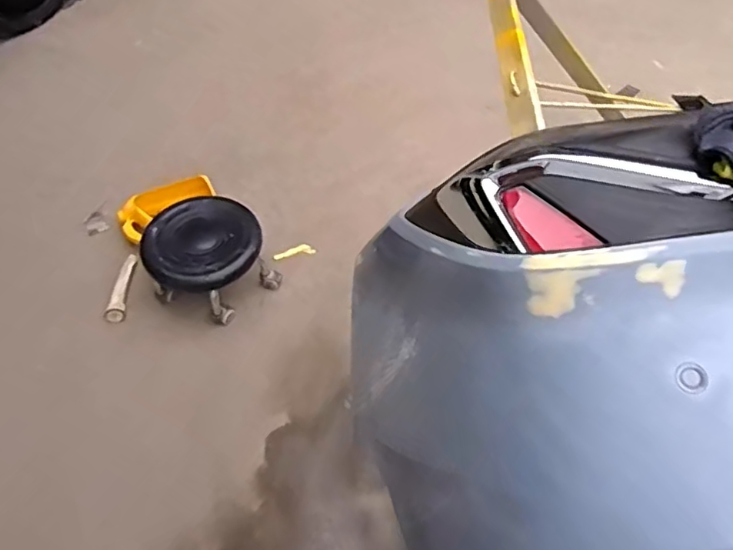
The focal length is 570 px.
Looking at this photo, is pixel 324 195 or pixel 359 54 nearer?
pixel 324 195

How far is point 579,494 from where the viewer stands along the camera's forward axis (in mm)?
507

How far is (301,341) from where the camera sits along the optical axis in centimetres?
163.6

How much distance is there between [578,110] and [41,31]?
2.250 m

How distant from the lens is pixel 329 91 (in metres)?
2.196

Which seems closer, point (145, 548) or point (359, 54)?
point (145, 548)

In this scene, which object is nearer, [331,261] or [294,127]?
[331,261]

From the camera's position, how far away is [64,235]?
1715 millimetres

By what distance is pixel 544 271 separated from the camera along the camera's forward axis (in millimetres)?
539

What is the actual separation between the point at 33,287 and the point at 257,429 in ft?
2.460

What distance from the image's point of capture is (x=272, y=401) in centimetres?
151.5

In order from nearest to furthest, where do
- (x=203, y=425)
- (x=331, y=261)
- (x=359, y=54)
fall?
1. (x=203, y=425)
2. (x=331, y=261)
3. (x=359, y=54)

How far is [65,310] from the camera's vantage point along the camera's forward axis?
158.6cm

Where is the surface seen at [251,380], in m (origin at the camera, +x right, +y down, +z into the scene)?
(-0.297, 0.273, 1.546)

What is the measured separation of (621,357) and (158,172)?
1.625 m

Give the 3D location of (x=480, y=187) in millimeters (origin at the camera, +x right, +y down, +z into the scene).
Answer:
(124, -96, 611)

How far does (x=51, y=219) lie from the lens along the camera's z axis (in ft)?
5.644

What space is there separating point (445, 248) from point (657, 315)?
9.40 inches

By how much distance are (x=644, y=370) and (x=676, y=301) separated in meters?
0.068

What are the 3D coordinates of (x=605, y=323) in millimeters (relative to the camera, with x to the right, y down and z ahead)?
(218, 44, 513)

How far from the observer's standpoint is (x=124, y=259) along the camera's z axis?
167.1 centimetres

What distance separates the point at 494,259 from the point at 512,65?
0.383 m

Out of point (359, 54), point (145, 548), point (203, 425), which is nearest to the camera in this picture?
point (145, 548)
